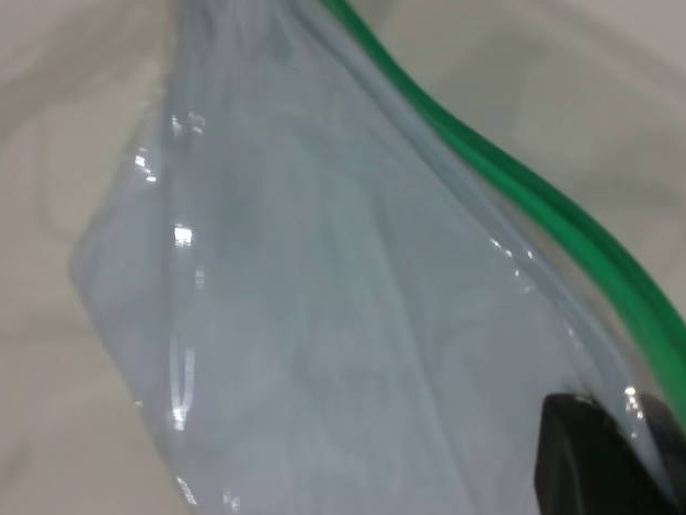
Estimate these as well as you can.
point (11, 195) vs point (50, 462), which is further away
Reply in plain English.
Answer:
Point (11, 195) is more distant.
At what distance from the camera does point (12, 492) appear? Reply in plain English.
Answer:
33.6 centimetres from the camera.
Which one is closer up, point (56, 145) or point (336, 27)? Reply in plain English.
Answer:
Should be point (336, 27).
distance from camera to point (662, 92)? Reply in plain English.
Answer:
26.6 centimetres, roughly.
